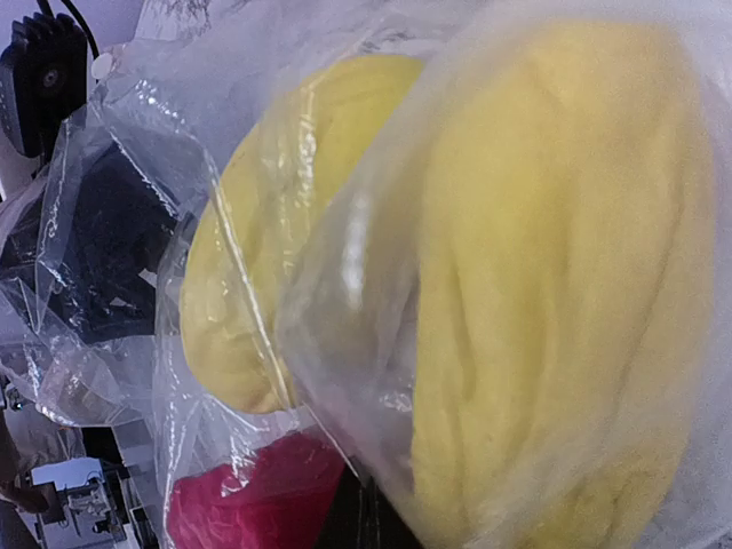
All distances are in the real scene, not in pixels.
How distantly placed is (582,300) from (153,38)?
47.4 cm

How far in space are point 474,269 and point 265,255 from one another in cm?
6.3

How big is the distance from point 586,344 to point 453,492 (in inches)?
1.62

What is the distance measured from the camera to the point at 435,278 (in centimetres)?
8.4

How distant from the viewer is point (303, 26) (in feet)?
0.483

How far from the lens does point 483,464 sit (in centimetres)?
7.2

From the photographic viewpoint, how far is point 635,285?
0.066 metres

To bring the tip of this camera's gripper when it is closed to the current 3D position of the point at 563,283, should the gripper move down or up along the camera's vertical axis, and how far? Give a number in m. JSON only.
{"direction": "up", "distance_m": 0.049}

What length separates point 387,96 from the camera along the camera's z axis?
0.104m

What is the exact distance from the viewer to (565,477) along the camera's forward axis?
70 millimetres

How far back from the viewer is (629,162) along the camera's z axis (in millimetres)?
67

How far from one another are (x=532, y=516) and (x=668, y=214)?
0.233 feet

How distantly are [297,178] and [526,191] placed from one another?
0.213 feet

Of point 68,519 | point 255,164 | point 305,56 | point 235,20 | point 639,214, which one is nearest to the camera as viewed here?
point 639,214

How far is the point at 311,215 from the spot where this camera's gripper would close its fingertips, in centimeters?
7.2

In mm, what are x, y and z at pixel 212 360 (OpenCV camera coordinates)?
(-48, 30, 123)

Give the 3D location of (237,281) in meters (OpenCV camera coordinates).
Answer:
(-0.036, 0.003, 0.117)

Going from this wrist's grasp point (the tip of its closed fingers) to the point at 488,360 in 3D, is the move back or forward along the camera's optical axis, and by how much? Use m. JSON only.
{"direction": "back", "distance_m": 0.017}

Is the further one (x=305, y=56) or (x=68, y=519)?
(x=68, y=519)

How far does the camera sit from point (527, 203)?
0.245 ft

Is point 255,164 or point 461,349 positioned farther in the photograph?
point 255,164

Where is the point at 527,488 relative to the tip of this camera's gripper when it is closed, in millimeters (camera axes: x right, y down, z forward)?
(36, -5, -23)

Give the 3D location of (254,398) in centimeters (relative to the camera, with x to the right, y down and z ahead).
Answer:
(-3.3, 4.1, 12.1)

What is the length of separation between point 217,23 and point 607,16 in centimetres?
23.8

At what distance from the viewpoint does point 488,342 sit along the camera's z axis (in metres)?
0.077

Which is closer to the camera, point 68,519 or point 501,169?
point 501,169

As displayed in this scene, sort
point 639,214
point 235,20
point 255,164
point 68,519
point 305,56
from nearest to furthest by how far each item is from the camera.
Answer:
point 639,214 < point 255,164 < point 305,56 < point 235,20 < point 68,519
